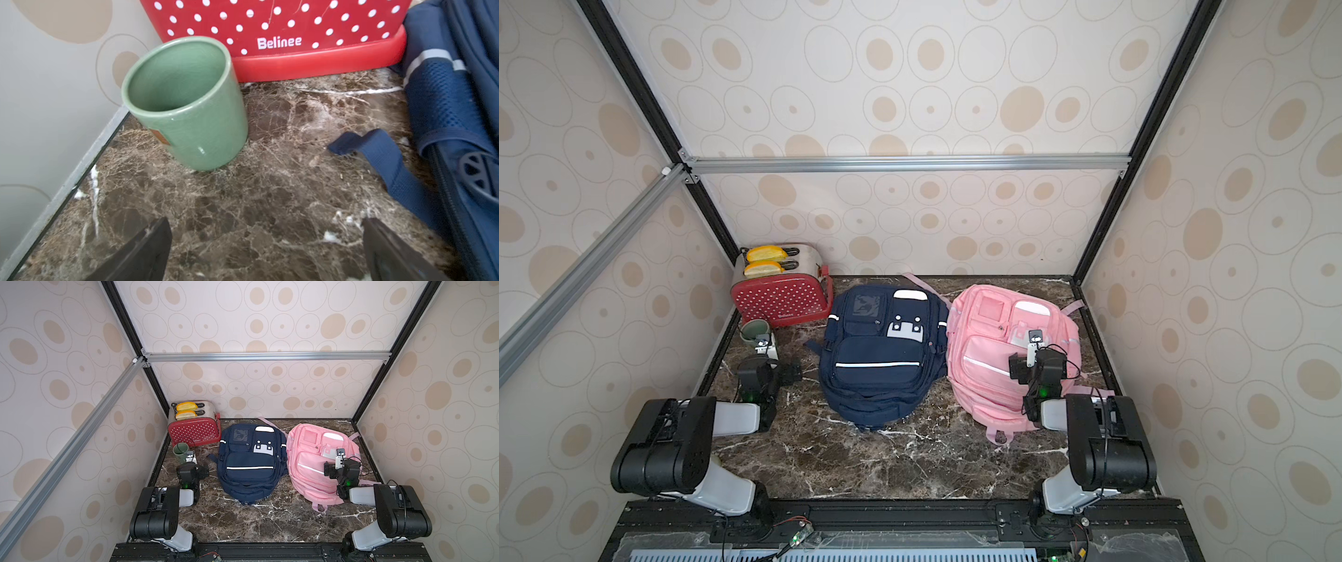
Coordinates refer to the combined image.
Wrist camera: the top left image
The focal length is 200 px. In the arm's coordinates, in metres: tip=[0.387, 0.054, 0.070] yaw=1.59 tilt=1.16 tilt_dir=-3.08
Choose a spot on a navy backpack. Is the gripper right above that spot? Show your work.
Navy backpack: at (482, 109)
Where the gripper would land: (273, 248)
Gap right in the picture: about 0.167 m
Gap up in the picture: about 0.079 m
Picture right, in the arm's axes = (cos(yaw), sin(yaw)) = (cos(1.59), sin(1.59)) = (-0.019, 1.000)
Picture up, in the arm's axes = (-sin(yaw), cos(yaw)) = (-1.000, -0.019)
Move = gap right * picture right + gap up * picture up = 0.167 * (-0.019, 1.000) + 0.079 * (-1.000, -0.019) = (-0.082, 0.165) m
New position = tip + move = (0.387, 0.054) + (-0.082, 0.165) = (0.305, 0.219) m
Distance to move = sqrt((-0.082)^2 + 0.165^2) = 0.184 m
Lined up (within 0.02 m)? 0.184 >= 0.02, so no
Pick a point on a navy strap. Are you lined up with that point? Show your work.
Navy strap: at (379, 158)
Where the gripper would land: (273, 248)
Gap right in the picture: about 0.084 m
Gap up in the picture: about 0.050 m
Picture right, in the arm's axes = (cos(yaw), sin(yaw)) = (cos(1.59), sin(1.59)) = (-0.019, 1.000)
Picture up, in the arm's axes = (-sin(yaw), cos(yaw)) = (-1.000, -0.019)
Move = gap right * picture right + gap up * picture up = 0.084 * (-0.019, 1.000) + 0.050 * (-1.000, -0.019) = (-0.052, 0.083) m
New position = tip + move = (0.387, 0.054) + (-0.052, 0.083) = (0.335, 0.137) m
Distance to move = sqrt((-0.052)^2 + 0.083^2) = 0.098 m
Lined up (within 0.02 m)? 0.098 >= 0.02, so no
